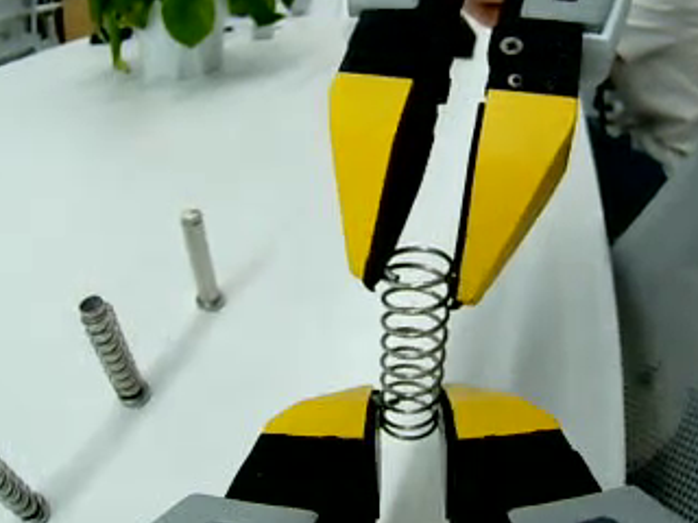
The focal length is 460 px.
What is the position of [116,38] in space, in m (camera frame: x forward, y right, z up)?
(0.577, -0.362, 0.314)

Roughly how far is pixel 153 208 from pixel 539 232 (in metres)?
0.291

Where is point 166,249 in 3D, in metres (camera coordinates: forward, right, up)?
(0.296, -0.123, 0.004)

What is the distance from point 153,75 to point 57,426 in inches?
22.64

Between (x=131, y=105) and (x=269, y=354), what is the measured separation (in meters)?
0.450

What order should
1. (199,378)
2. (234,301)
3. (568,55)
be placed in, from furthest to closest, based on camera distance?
(234,301), (199,378), (568,55)

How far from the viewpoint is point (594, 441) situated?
7.08 inches

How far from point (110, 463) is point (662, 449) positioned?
259 millimetres

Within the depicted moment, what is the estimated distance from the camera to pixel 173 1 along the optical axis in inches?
19.44

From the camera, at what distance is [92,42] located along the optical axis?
35.09 inches

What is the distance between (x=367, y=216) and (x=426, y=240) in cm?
21.3

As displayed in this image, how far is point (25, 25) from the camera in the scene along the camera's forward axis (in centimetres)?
215.4

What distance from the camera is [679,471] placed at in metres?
0.169

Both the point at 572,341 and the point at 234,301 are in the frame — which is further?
the point at 234,301

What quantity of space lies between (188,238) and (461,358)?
0.149m

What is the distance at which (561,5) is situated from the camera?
9.2 centimetres

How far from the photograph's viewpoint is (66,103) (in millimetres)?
545

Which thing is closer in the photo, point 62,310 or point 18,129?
point 62,310

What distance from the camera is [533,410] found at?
0.090 m

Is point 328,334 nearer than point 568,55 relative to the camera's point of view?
No

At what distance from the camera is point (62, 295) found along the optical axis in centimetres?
25.4

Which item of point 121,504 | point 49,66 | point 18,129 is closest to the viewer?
point 121,504

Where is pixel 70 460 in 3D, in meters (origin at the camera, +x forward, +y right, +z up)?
(0.169, -0.126, -0.096)
